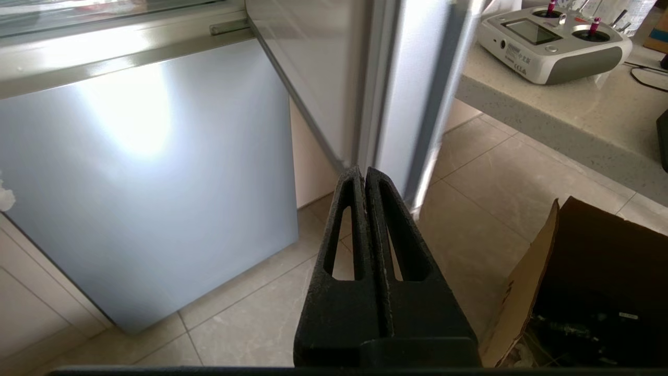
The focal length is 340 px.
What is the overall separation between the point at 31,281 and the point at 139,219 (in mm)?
300

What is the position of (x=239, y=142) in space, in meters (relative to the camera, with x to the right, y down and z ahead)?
(-0.240, -0.118, 0.841)

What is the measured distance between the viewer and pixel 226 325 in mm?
1075

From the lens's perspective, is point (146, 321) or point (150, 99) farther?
point (146, 321)

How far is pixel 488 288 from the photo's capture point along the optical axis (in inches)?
48.28

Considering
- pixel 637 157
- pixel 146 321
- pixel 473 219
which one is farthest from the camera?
pixel 473 219

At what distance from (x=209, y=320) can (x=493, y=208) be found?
1242 mm

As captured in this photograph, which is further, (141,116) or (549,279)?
(549,279)

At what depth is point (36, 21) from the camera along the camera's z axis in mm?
560

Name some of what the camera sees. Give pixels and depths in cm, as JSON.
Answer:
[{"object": "tiled floor", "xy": [469, 209], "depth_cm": 150.0}, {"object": "open cardboard box", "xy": [599, 271], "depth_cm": 102.8}, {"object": "speckled table", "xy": [548, 115], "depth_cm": 43.6}, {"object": "grey remote controller", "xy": [548, 36], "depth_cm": 49.8}]

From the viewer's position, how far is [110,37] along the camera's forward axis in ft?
2.00

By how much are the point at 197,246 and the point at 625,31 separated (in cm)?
104.9

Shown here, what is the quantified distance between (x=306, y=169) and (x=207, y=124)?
1.610 feet

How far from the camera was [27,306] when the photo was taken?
81.9cm

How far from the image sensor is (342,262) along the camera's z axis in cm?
118.6

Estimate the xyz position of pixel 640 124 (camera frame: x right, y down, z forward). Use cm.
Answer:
(38.1, -8.2, 41.5)

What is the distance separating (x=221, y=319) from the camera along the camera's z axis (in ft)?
3.57

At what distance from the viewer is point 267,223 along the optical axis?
1.09 meters
